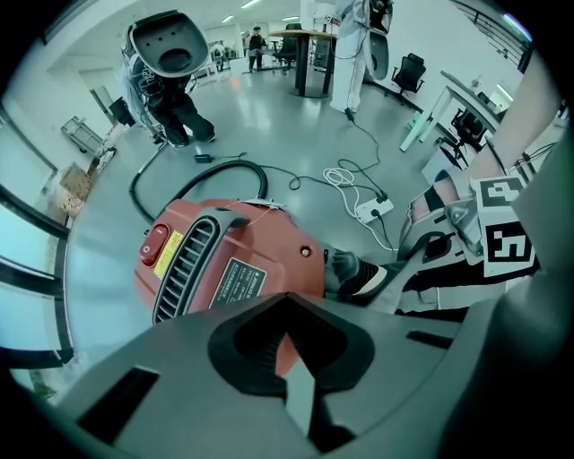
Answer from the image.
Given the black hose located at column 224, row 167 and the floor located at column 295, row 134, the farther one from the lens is the floor.
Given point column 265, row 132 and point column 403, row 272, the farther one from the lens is point column 265, row 132.
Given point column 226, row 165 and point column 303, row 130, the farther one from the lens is point column 303, row 130.
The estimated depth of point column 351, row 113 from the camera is forty inches.
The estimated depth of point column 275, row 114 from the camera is forty inches.
